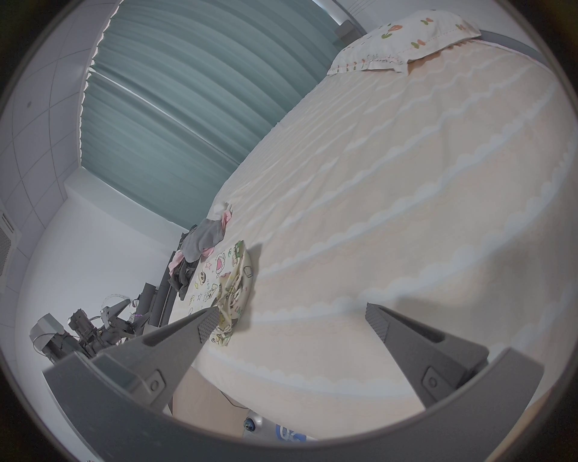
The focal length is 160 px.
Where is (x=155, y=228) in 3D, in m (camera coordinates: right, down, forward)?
(-2.145, -0.052, 2.044)

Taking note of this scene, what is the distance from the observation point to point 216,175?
1702mm

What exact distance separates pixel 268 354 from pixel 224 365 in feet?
0.43

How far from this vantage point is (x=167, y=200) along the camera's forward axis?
192.4cm

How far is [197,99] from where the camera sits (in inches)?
41.03

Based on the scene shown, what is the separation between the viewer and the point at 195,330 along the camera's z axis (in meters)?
0.06

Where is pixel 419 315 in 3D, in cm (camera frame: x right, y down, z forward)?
(9.8, 6.3, 8.6)

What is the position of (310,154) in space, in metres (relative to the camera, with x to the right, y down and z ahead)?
(0.052, -0.181, 0.339)

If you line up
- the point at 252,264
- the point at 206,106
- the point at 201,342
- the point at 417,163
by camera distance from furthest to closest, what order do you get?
the point at 206,106
the point at 252,264
the point at 417,163
the point at 201,342

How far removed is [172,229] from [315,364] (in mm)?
2919

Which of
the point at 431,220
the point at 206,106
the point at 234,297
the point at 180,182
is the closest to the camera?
the point at 431,220

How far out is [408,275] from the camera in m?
0.11

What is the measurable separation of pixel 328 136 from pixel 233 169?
5.261 feet

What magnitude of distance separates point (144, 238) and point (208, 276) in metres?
2.51

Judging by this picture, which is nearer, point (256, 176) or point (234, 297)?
point (234, 297)

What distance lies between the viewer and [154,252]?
194.0 centimetres

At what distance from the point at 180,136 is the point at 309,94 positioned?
1.38m

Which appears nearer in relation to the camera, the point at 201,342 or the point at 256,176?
the point at 201,342

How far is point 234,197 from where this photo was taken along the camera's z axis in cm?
73.0

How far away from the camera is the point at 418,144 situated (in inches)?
5.53

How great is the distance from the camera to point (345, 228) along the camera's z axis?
181mm

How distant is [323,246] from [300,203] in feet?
0.35

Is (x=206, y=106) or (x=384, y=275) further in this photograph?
(x=206, y=106)
